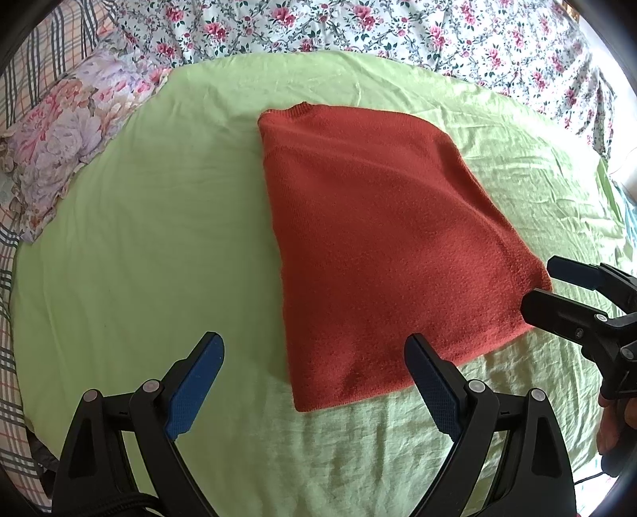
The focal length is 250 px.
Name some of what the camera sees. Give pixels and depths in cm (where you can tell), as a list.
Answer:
- flowered bedspread (358, 28)
- rust-red knit garment (378, 247): 16.1 cm
- floral pillow (67, 135)
- light green sheet (139, 238): 21.1 cm

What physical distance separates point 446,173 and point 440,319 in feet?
0.535

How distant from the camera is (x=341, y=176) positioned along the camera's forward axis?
7.29 inches

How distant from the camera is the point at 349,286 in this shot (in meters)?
0.152

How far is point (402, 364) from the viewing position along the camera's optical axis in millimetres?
143

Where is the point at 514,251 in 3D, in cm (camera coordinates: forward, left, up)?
(16.7, -18.0, 1.4)

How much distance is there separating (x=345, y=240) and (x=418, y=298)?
63mm

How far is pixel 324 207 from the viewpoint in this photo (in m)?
0.170

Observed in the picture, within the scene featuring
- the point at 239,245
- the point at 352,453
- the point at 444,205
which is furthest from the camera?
the point at 239,245

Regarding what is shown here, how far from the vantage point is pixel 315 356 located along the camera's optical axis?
142 millimetres

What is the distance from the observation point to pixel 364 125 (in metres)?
0.243

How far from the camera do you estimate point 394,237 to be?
16.5cm

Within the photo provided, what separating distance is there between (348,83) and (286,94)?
10.2cm

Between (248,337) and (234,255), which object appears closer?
(248,337)

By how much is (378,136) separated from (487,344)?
9.07 inches

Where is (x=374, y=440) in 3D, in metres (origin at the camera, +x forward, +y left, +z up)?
(0.140, -0.043, -0.124)

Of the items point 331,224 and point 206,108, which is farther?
point 206,108

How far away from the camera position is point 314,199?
0.565 feet
